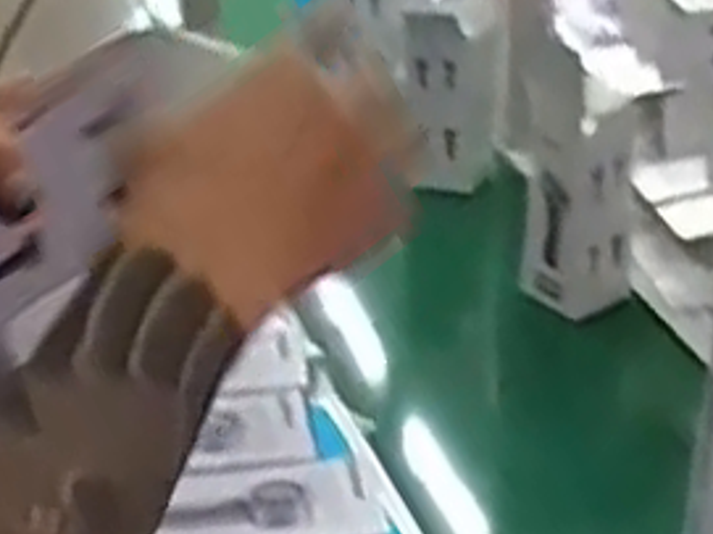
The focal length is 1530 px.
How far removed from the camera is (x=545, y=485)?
204.9cm

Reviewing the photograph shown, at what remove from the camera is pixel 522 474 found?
6.574ft

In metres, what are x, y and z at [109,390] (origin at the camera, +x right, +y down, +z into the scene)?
(-0.072, 0.036, 0.450)

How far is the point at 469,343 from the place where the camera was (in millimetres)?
1823

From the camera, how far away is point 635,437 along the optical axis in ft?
6.56

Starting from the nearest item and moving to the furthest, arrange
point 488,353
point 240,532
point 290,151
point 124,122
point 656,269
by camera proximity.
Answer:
point 290,151 → point 124,122 → point 240,532 → point 656,269 → point 488,353

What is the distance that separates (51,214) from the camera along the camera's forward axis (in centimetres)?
64.9

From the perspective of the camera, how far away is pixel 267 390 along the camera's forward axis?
0.87 metres

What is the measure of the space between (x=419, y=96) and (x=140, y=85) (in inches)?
35.58

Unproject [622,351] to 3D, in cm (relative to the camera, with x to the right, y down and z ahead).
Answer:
(32.6, 10.3, 186.5)

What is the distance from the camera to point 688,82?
145.6cm

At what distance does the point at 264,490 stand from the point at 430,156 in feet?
2.78

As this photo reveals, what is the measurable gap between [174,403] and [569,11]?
1.58 meters

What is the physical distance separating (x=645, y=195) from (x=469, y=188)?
24.2 centimetres

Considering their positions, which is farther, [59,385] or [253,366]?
[253,366]

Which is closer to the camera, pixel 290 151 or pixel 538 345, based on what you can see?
pixel 290 151

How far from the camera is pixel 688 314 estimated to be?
53.70 inches

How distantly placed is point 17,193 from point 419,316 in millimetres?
1168

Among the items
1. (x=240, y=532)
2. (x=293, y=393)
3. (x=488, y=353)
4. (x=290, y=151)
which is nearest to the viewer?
(x=290, y=151)

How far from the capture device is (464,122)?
155.7 cm

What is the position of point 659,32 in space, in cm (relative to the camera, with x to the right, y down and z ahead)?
(28.7, -22.2, 145.4)

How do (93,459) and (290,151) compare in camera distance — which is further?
(290,151)

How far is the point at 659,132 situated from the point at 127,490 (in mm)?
1117
